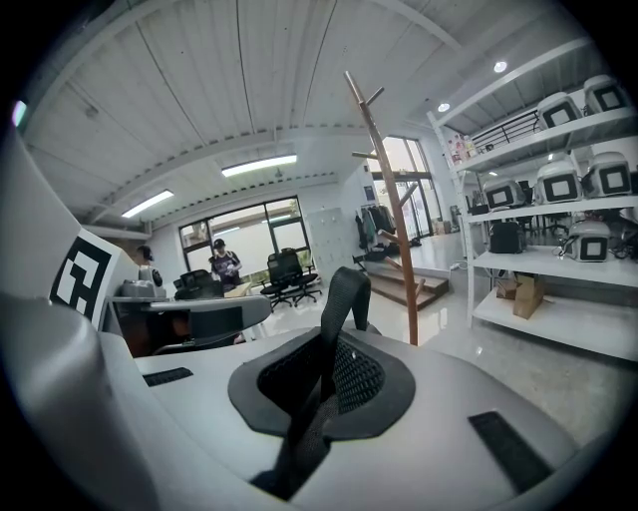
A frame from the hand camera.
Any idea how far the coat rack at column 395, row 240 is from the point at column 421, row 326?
146 cm
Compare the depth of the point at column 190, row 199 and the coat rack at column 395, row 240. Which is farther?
the point at column 190, row 199
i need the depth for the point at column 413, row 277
44 cm
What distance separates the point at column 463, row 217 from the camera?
93 cm
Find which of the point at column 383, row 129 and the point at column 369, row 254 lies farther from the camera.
the point at column 369, row 254
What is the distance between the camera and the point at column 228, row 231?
358 cm
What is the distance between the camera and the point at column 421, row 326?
135 cm
